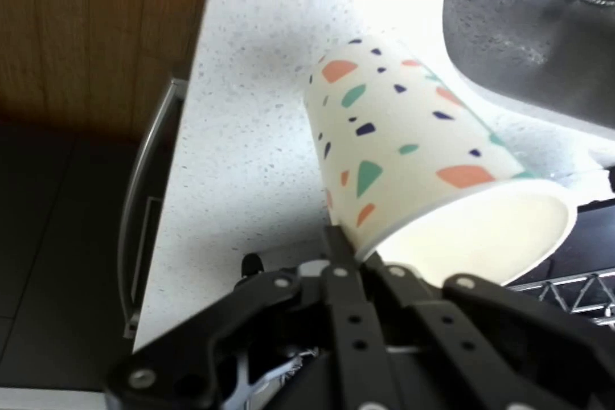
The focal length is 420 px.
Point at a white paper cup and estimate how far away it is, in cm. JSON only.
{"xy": [438, 204], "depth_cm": 12.2}
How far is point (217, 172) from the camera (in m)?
0.308
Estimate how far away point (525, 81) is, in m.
0.310
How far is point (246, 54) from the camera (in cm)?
23.1
